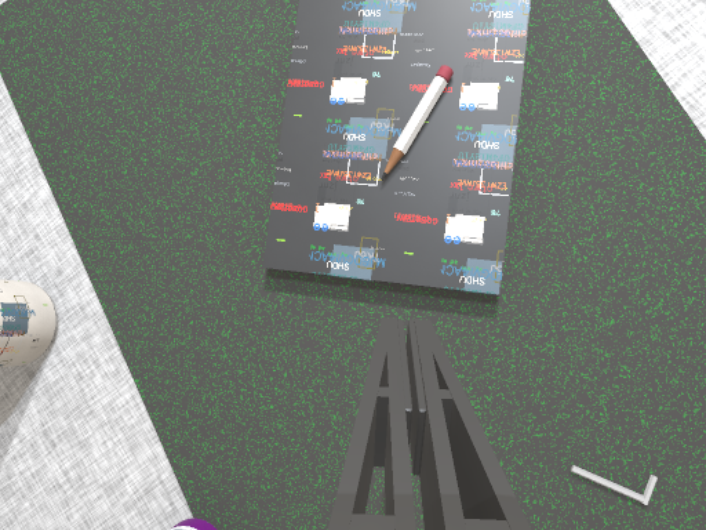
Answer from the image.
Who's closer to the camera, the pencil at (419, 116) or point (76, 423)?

The pencil at (419, 116).

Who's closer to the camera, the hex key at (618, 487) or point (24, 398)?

The hex key at (618, 487).

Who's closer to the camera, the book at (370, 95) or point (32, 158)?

The book at (370, 95).

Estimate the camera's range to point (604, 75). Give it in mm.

362 millimetres.

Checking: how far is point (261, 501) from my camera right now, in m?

0.378 metres.

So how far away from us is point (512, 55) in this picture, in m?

0.361 metres.

